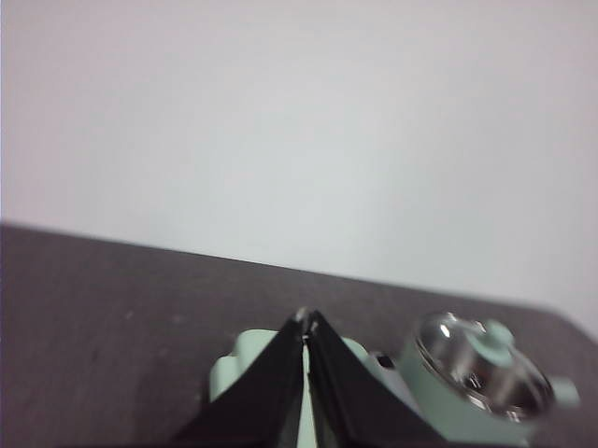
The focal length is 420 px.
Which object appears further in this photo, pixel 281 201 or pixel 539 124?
pixel 539 124

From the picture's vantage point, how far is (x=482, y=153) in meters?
0.84

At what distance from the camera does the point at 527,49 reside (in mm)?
767

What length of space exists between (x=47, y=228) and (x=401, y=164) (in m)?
0.62

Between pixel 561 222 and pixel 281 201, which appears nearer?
pixel 281 201

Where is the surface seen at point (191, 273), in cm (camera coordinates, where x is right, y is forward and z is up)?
(-19.2, 71.1, -8.2)

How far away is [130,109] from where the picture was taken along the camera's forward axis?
0.65 meters

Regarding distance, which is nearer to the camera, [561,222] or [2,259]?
[2,259]

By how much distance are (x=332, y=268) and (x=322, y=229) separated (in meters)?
0.10

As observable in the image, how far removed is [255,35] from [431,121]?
35.0 centimetres

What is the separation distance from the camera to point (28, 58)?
0.59 meters

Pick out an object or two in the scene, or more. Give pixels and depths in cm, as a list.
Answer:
- steamer (472, 393): 41.1 cm

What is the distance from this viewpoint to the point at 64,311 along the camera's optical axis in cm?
53.9

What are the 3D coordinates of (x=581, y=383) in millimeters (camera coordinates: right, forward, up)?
(501, 773, -289)

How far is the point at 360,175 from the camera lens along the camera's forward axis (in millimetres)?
797

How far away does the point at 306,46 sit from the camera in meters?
0.68

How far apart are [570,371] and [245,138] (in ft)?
2.42

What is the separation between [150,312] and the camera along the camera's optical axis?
0.59 meters
